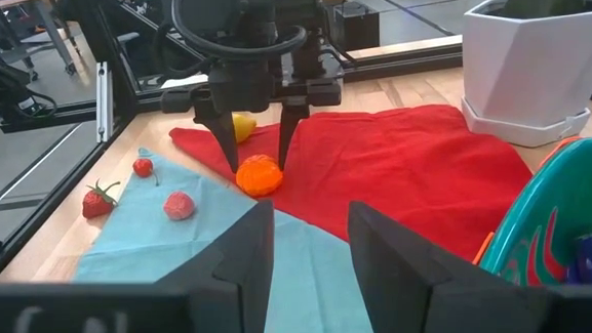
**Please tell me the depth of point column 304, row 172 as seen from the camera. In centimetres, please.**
39.9 centimetres

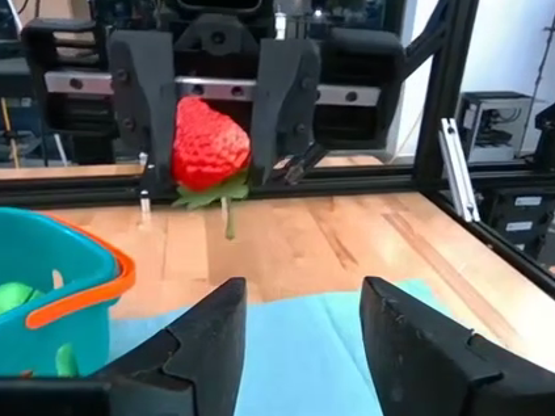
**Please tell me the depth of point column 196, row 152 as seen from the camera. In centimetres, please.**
15.7 centimetres

